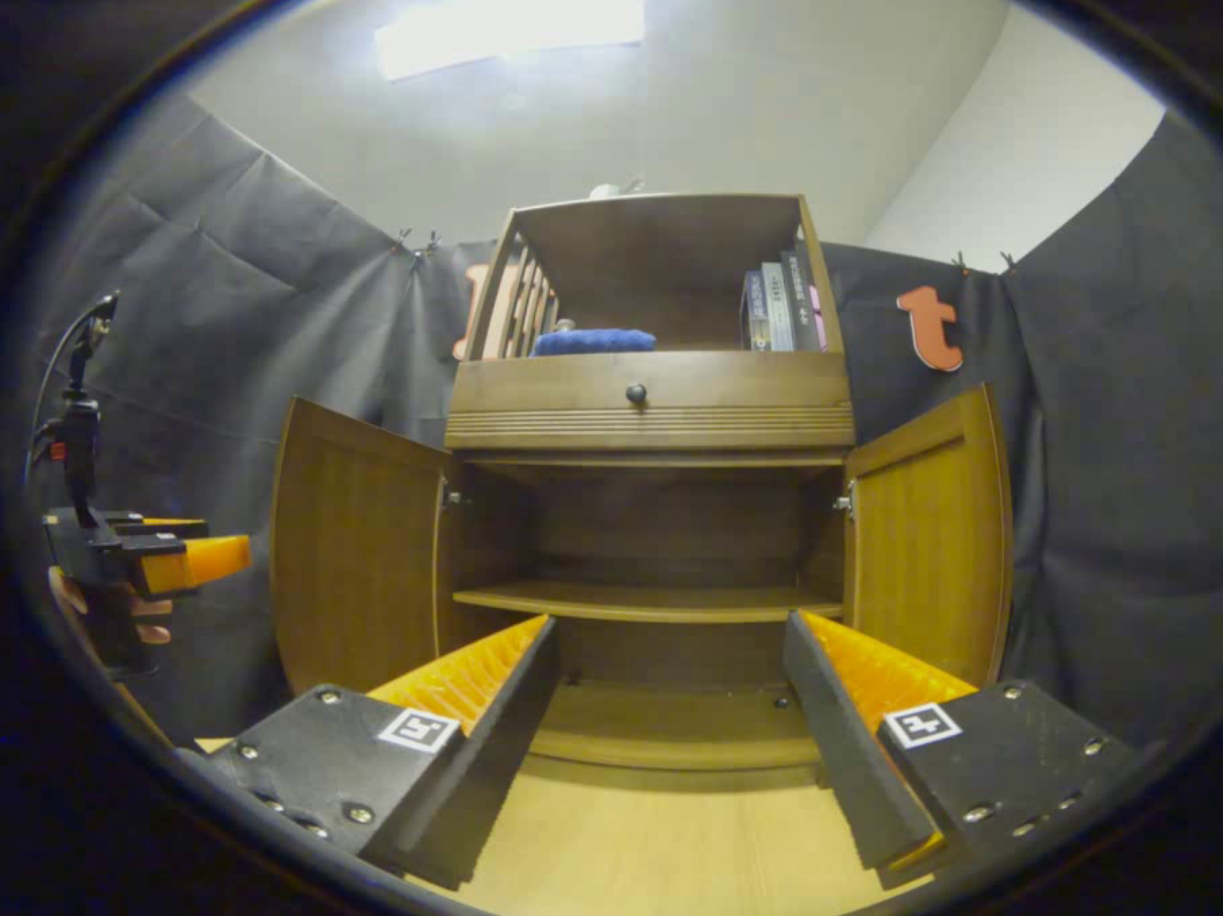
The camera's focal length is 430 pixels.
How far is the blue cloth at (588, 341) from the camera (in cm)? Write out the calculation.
True size ≈ 17.9 cm
Edges: (535, 344), (654, 338)
Size in the image = √((654 - 535)² + (344 - 338)²) = 119 px
Depth = focal length × true size / size in the image = 430 × 17.9 / 119 = 64.7 cm
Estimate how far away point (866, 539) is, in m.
0.469
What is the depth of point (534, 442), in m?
0.542
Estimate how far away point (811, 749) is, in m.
0.497
